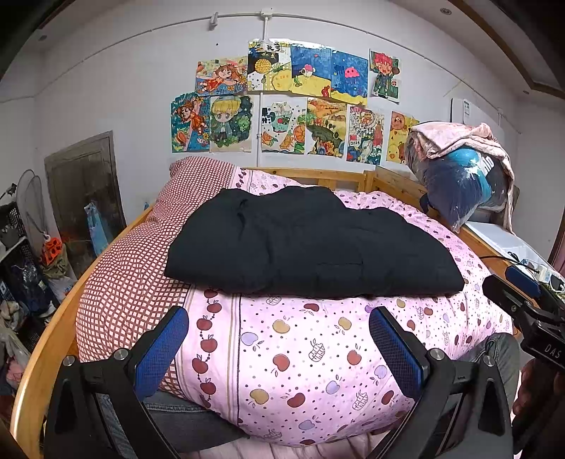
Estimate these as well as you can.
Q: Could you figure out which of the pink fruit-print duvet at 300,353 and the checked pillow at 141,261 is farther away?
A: Looks like the checked pillow.
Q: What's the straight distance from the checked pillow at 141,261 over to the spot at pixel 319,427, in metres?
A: I'd say 0.37 m.
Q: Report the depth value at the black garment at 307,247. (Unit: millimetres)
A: Roughly 280 mm from the viewpoint.
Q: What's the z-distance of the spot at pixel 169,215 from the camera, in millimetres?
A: Around 492 mm.
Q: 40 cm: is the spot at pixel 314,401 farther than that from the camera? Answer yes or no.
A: No
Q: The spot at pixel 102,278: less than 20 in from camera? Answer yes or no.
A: Yes
